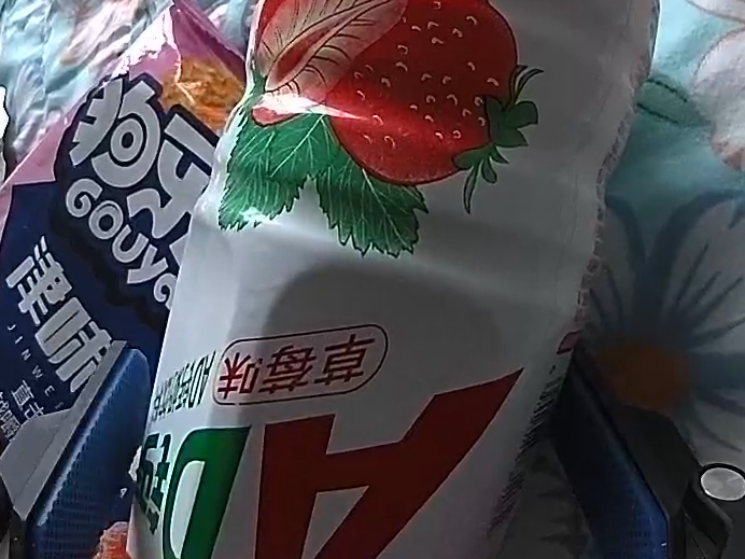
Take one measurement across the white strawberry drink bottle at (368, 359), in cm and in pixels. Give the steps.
Actual span ≈ 5.4 cm
Endpoints: (172, 302), (546, 411)
Span in pixels = √((546 − 172)² + (411 − 302)²) = 390 px
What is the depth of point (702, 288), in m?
0.11
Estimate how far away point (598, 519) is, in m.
0.08
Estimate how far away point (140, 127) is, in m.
0.17
